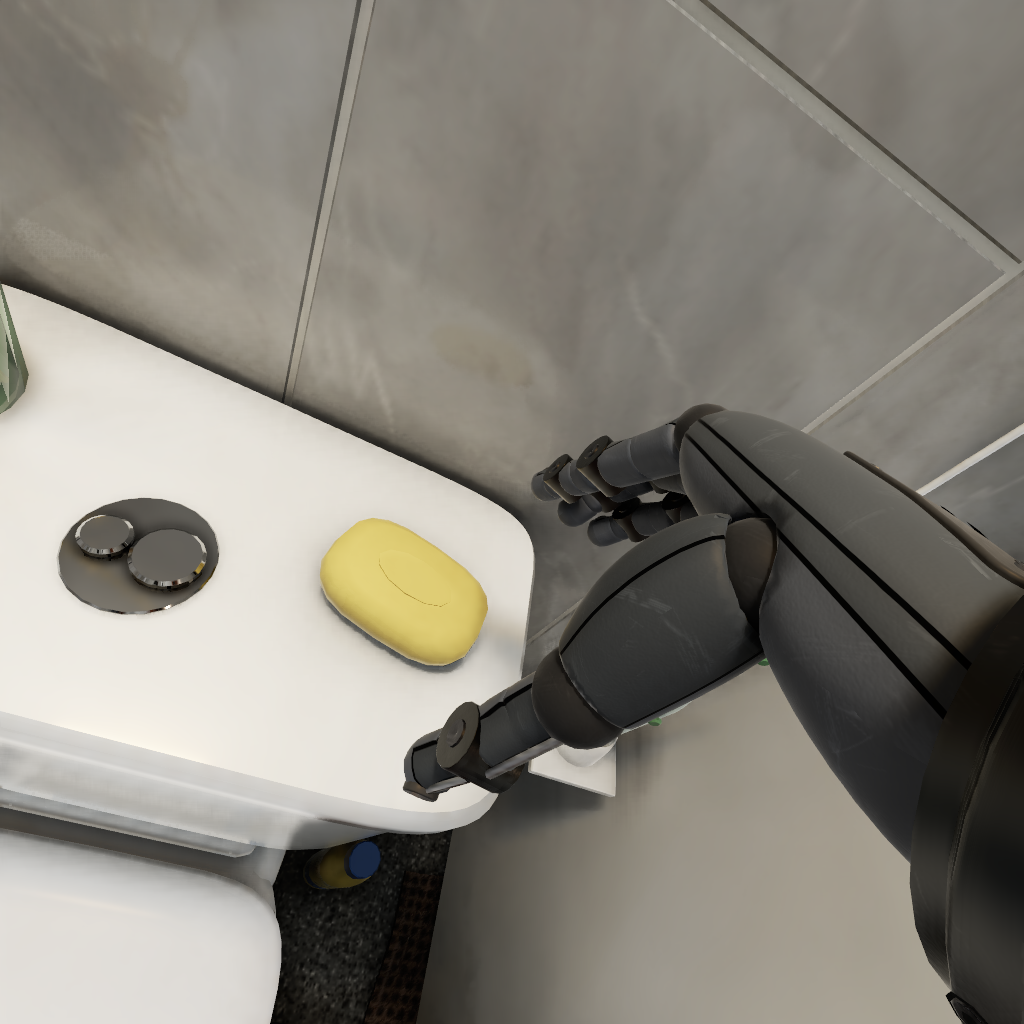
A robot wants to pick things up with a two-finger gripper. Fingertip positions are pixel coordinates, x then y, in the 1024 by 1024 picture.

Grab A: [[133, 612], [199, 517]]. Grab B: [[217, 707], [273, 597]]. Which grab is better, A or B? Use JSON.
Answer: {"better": "A", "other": "misses"}

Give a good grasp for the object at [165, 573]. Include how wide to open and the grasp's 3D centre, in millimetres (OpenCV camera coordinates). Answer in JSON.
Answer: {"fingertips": [[129, 604], [192, 519]], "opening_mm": 45, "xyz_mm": [-149, 20, 219]}

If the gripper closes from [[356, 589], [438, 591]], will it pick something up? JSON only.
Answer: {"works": false, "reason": "too_narrow"}

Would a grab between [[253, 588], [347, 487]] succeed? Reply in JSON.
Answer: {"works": false, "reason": "misses"}

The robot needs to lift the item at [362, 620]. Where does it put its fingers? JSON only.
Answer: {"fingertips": [[319, 551], [471, 655]]}

